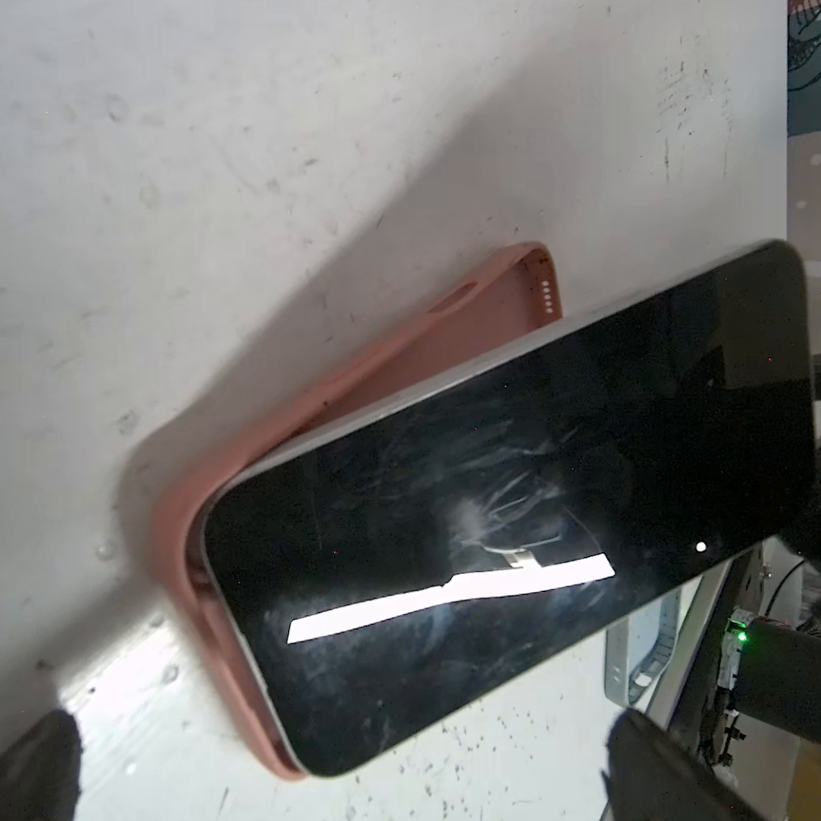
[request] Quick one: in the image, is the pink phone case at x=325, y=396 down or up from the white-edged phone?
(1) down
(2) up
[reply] (2)
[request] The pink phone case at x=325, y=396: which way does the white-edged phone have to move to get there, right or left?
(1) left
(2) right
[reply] (1)
